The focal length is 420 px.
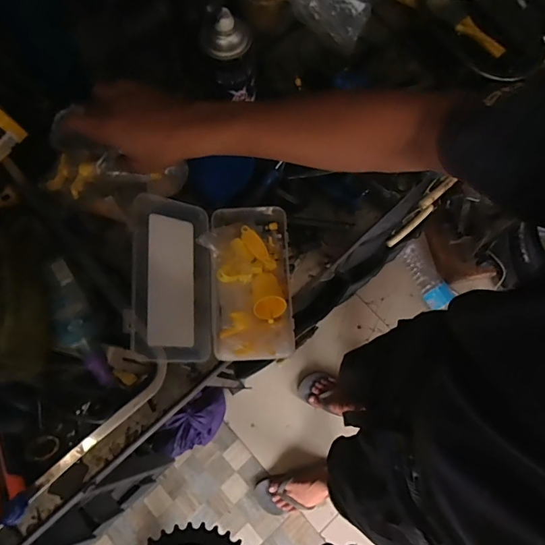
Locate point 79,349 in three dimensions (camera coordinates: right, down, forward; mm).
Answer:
(-209, 84, 457)

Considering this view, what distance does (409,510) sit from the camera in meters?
0.51

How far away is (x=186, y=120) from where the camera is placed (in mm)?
439

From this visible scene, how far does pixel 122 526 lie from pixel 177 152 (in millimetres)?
1291

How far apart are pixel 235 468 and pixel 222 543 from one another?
1.02 metres

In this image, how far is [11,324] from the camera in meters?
0.43

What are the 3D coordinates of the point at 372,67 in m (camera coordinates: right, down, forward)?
(0.163, -0.333, 0.686)

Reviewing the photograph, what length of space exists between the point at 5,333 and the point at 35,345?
31 mm

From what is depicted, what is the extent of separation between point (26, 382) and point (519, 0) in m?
0.93

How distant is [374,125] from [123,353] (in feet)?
1.17

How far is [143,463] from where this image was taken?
3.660 feet

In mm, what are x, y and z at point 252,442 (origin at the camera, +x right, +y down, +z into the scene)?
(-63, 540, 1342)

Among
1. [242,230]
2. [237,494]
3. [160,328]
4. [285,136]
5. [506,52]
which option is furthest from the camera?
[237,494]

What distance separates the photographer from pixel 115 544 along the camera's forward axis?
1.27 metres

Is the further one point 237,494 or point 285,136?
point 237,494

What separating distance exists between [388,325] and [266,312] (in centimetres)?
100.5

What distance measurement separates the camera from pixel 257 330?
0.52m

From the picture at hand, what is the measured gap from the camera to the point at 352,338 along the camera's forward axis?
1.42 metres

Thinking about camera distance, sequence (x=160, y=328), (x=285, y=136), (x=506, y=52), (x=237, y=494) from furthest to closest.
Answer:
(x=237, y=494) → (x=506, y=52) → (x=160, y=328) → (x=285, y=136)

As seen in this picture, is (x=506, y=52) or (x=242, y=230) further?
(x=506, y=52)

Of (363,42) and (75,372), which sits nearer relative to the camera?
(75,372)

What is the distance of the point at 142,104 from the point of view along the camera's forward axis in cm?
44.4

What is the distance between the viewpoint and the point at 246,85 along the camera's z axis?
21.63 inches
